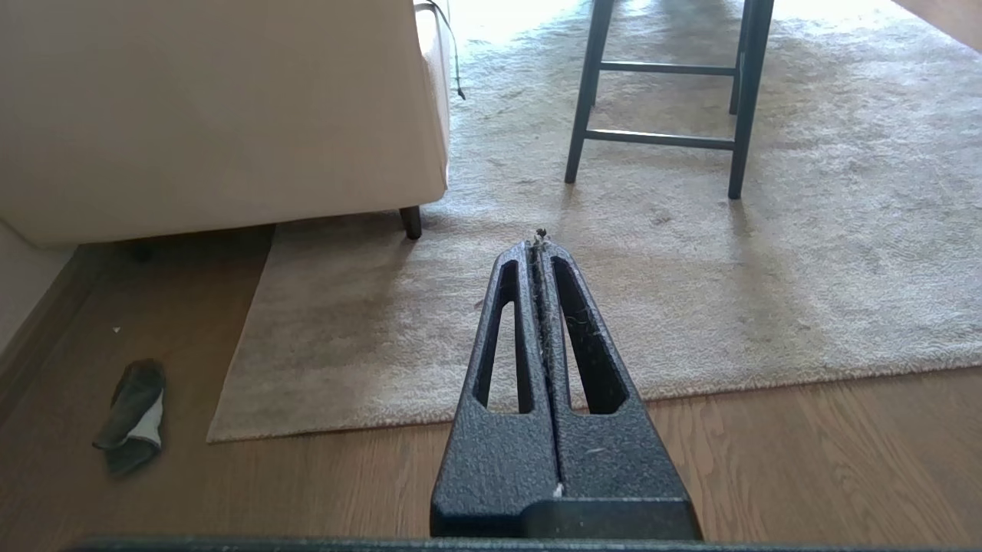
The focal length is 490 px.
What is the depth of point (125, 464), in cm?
81.1
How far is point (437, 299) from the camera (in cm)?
98.9
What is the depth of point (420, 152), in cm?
88.0
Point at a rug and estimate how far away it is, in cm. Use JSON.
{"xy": [690, 307], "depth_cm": 92.1}
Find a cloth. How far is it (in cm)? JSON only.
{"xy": [133, 414], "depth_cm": 84.6}
